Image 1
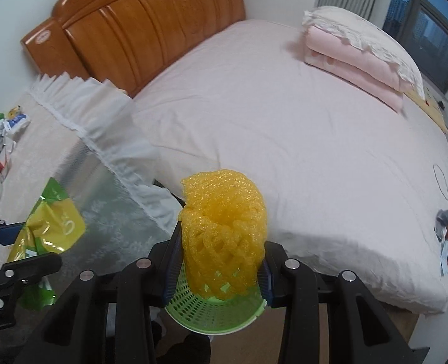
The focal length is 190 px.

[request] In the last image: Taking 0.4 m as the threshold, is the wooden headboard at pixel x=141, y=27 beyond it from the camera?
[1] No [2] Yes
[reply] 2
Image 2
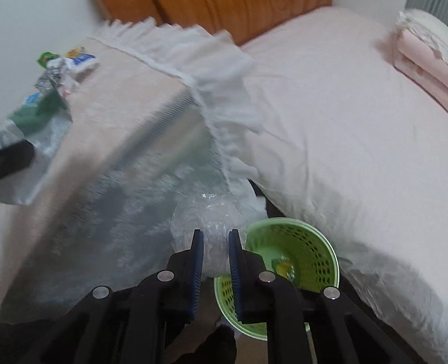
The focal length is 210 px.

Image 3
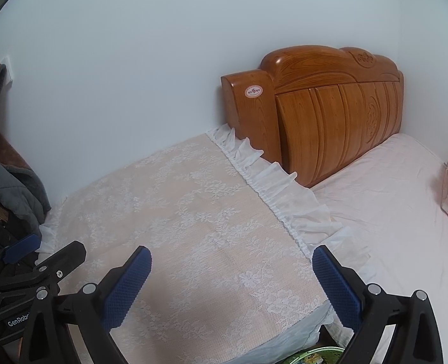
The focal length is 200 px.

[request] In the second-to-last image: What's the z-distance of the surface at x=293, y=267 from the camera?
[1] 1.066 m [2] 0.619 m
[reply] 2
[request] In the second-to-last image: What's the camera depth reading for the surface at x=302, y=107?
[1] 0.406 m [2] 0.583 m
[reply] 2
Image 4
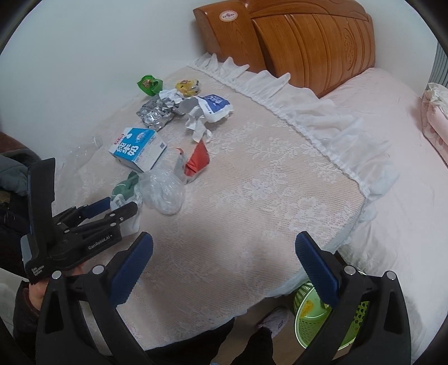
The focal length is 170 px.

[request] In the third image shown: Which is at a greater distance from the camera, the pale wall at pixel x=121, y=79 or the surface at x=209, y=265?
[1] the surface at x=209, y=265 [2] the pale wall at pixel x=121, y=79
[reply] 2
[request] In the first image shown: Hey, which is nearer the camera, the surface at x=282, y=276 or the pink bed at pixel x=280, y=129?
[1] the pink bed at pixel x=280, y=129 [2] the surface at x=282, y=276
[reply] 2
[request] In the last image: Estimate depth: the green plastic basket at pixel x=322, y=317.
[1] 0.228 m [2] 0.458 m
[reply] 2
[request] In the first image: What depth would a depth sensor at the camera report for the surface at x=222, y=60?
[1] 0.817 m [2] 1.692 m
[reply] 1
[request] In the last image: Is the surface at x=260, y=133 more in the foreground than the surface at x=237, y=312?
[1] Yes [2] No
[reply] 2
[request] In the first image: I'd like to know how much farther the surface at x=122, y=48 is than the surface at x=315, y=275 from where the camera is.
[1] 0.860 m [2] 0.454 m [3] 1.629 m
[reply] 2
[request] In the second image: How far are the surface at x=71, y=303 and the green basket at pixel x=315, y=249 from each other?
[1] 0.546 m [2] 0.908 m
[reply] 1
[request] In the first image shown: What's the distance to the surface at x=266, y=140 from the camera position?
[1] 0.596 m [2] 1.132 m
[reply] 1
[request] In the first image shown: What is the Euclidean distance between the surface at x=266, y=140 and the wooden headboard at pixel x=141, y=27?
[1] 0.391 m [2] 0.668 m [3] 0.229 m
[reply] 2
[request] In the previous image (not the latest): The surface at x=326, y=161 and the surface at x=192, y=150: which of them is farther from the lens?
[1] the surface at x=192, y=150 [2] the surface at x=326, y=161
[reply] 2
